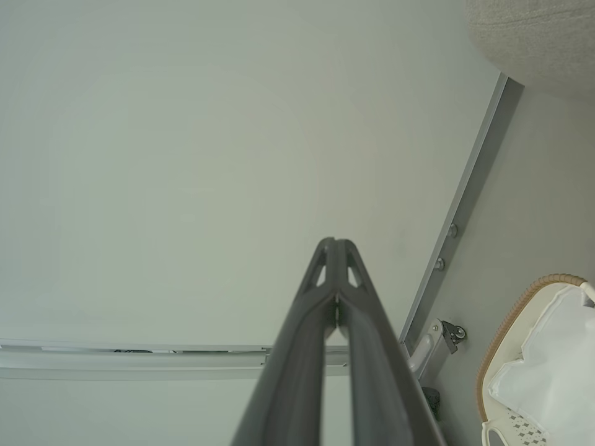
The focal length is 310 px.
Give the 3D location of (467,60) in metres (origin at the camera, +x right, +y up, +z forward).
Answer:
(0.315, 0.302, 0.525)

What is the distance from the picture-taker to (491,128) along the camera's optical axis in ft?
2.097

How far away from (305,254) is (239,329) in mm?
295

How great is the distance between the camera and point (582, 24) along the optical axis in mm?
159

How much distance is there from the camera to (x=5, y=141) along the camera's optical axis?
1.858 feet

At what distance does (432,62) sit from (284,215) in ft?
1.373

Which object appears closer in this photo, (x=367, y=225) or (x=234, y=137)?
(x=234, y=137)

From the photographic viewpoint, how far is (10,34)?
48.6cm

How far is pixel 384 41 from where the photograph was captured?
20.20 inches

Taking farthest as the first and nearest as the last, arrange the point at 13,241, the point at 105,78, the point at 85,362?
1. the point at 85,362
2. the point at 13,241
3. the point at 105,78

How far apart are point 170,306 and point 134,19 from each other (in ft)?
1.992

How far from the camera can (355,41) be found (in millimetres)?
514

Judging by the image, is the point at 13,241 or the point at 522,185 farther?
the point at 13,241

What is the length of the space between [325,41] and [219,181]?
0.330m

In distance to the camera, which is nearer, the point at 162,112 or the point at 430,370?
the point at 162,112

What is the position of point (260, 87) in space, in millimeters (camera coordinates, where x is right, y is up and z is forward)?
(-65, 243, 550)

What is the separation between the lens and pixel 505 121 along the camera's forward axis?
608 mm

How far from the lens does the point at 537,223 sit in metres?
0.515

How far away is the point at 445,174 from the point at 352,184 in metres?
0.208

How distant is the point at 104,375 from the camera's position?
760 mm

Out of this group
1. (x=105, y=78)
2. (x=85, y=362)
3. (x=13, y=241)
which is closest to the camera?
(x=105, y=78)

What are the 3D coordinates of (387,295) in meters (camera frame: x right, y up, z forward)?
(0.247, -0.201, 0.813)

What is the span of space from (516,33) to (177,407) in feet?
2.824
